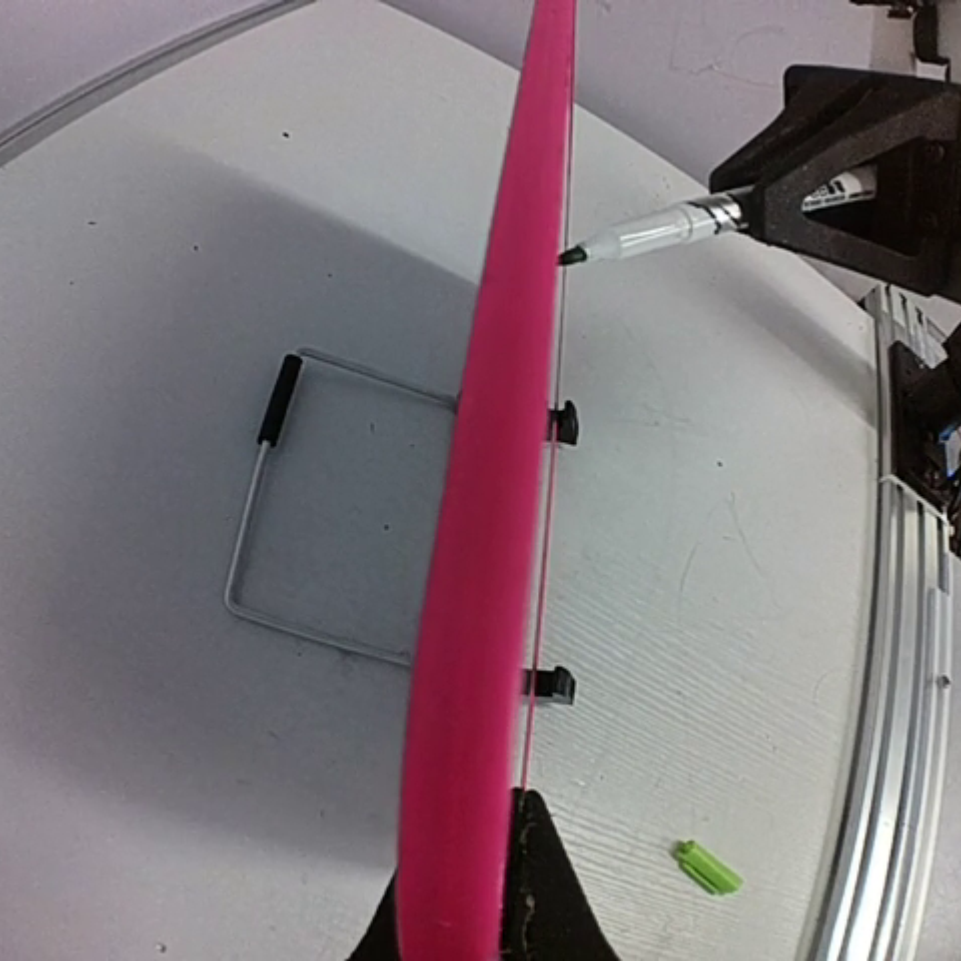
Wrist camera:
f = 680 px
- To push the pink bar away from the small green marker cap located at (717, 879), should I put my hand on the left or right side of the pink bar, as seen from the camera?
- Right.
- A gripper starting at the camera moves straight at a fixed speed. Which of the small green marker cap located at (717, 879) or the pink bar takes more time to reach?
- The small green marker cap.
- Mirror this picture across its horizontal midline: is the small green marker cap located at (717, 879) now left or right of centre?
- Right.
- In a NumPy image array indexed as img[row, col] with row 0 at the top, is the row index of the small green marker cap located at (717, 879) larger than that of the pink bar?
- Yes.
- Which is safer from a crop that removes the top part of the photo, the pink bar or the small green marker cap located at (717, 879)?
- The small green marker cap.
- Towing the pink bar and the small green marker cap located at (717, 879) away from the lens together, is the small green marker cap located at (717, 879) the trailing one?
- No.
